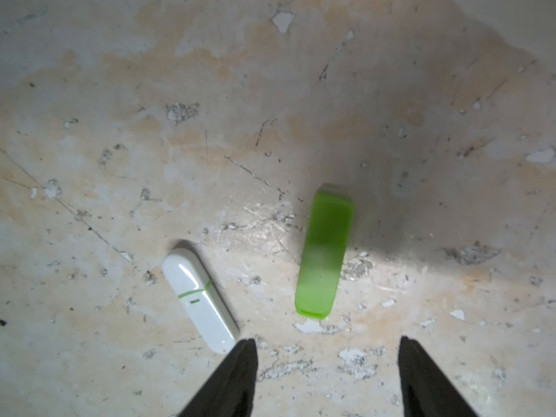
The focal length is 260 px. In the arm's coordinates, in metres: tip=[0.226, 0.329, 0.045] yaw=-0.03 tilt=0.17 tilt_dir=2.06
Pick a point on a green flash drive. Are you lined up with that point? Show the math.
Green flash drive: at (322, 253)
Where the gripper would land: (323, 305)
Error right in the image ≈ -0.001 m
Error up in the image ≈ 0.026 m
Image right, in the arm's axes = (cos(yaw), sin(yaw)) = (cos(-0.03), sin(-0.03)) = (1.000, -0.030)
Image up, in the arm's axes = (-sin(yaw), cos(yaw)) = (0.030, 1.000)
Move = error right · image right + error up · image up = -0.001 · (1.000, -0.030) + 0.026 · (0.030, 1.000) = (0.000, 0.026) m
Target = tip + move = (0.226, 0.329) + (0.000, 0.026) = (0.226, 0.355) m
Distance to move = √(0.000² + 0.026²) = 0.026 m
Lined up (within 0.02 m)? 0.026 ≥ 0.02, so no
